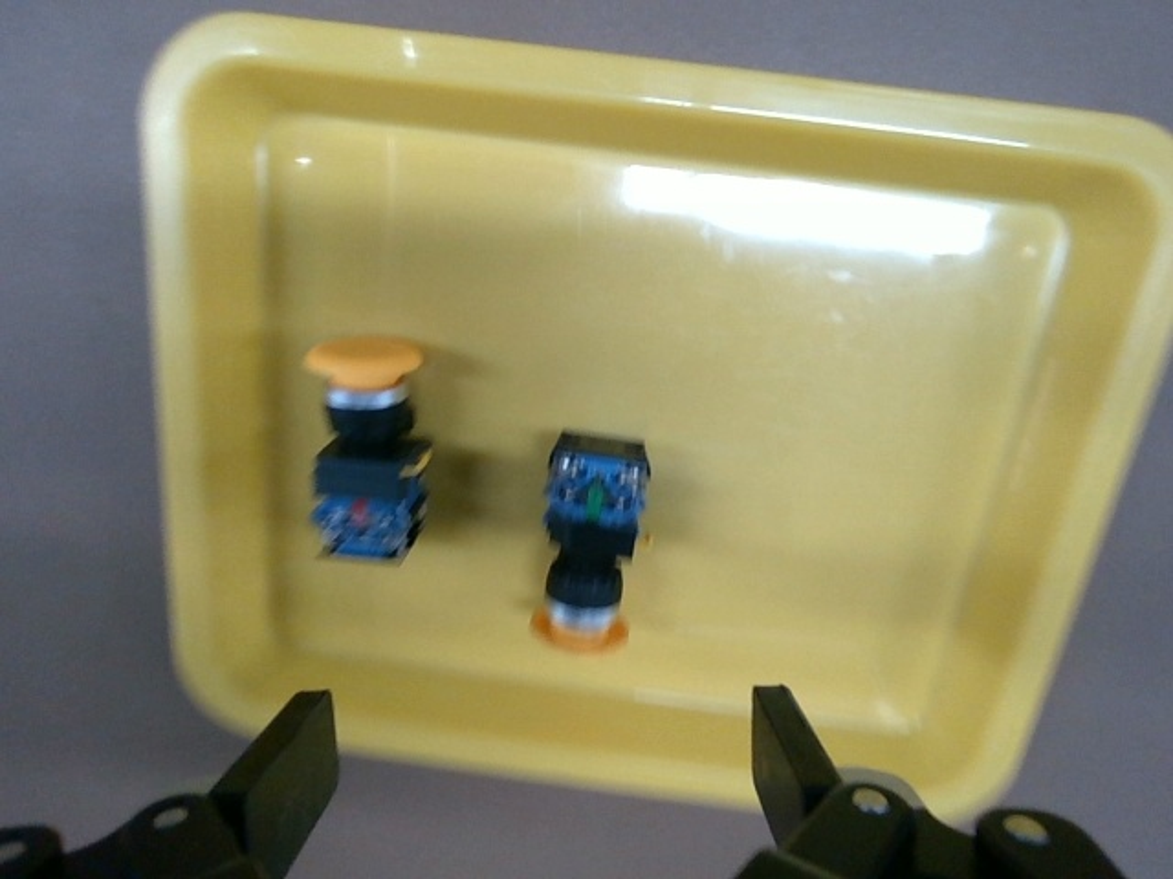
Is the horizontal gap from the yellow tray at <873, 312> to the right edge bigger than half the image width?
no
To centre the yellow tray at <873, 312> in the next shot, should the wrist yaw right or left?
right
